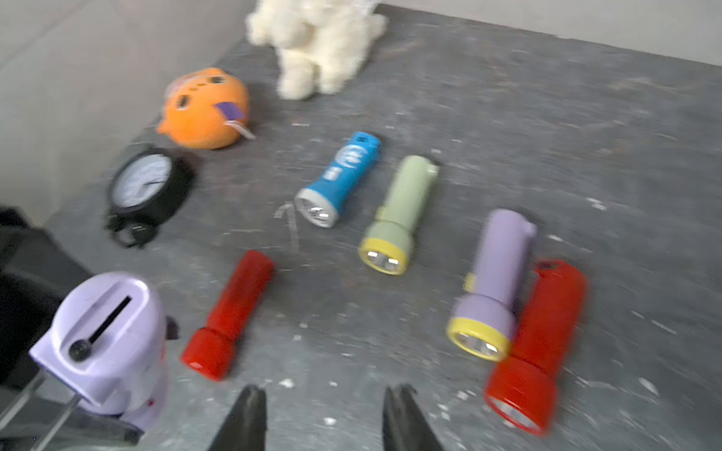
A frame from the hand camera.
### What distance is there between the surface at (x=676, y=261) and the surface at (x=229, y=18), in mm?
About 773 mm.

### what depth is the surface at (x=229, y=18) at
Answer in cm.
Roughly 75.2 cm from the viewpoint.

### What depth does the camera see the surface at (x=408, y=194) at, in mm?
Close to 423 mm.

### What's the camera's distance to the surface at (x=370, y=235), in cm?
Close to 40.3 cm.

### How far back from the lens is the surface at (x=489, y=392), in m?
Maybe 0.331 m.

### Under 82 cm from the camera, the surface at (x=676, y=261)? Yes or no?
yes

